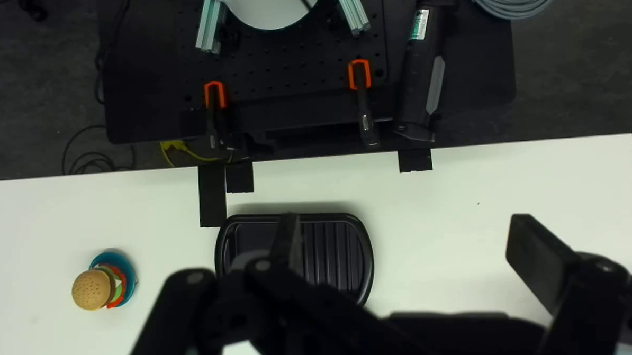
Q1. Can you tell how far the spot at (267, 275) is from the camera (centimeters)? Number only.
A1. 11.1

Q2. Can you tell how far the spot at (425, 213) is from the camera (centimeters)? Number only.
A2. 59.0

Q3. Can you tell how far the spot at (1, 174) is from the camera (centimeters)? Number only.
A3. 178.6

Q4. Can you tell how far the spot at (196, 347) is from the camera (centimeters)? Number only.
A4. 9.0

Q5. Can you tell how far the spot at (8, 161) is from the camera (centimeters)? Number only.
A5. 177.7

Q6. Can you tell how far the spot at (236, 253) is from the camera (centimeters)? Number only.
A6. 64.8

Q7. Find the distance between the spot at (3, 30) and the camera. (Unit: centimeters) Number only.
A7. 176.4

